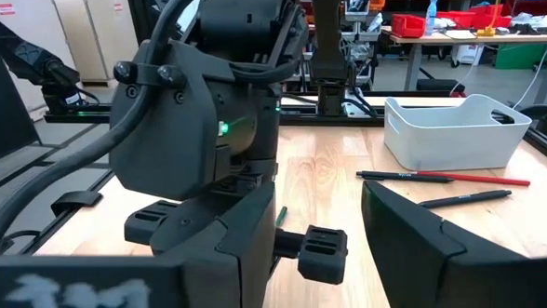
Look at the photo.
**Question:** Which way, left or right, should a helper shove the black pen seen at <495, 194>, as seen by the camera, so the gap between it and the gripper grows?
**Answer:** Right

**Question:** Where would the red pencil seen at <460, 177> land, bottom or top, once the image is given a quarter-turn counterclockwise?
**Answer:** Top

